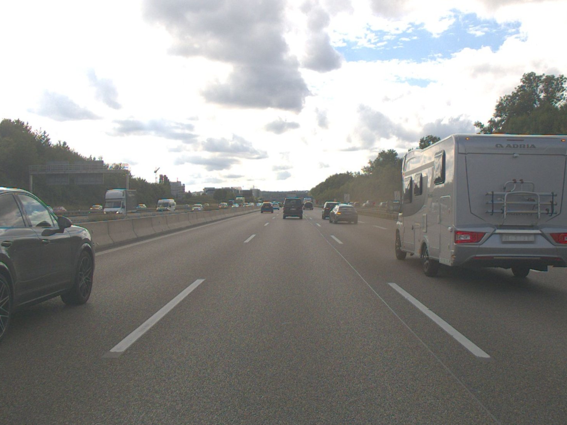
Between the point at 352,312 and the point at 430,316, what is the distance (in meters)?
1.11

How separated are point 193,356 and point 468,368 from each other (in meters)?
2.67

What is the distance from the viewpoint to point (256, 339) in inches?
279

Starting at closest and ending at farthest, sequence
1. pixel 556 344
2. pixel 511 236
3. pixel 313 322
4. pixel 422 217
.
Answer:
pixel 556 344
pixel 313 322
pixel 511 236
pixel 422 217

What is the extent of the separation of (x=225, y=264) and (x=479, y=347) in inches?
368

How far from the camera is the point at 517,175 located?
10179 mm

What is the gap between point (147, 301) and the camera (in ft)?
31.8

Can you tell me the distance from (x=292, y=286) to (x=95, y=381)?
6.29 meters

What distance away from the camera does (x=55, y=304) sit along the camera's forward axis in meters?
8.70

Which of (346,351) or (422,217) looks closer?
(346,351)

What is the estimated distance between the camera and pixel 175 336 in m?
7.18

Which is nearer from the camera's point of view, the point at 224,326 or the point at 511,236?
the point at 224,326

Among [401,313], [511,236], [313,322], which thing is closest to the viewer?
[313,322]

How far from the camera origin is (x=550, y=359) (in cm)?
612

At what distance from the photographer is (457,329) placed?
7.66 metres

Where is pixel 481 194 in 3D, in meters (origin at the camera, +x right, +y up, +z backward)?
(3.28, 0.27, -10.17)

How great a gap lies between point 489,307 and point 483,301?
0.77 m

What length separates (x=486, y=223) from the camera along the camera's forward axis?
401 inches

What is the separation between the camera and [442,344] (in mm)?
6804

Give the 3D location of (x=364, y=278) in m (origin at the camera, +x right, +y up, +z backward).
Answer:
(1.66, -1.27, -12.64)

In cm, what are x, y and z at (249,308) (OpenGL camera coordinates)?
(-50, -134, -914)

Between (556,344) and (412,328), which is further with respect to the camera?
(412,328)

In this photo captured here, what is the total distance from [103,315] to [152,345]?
6.76ft
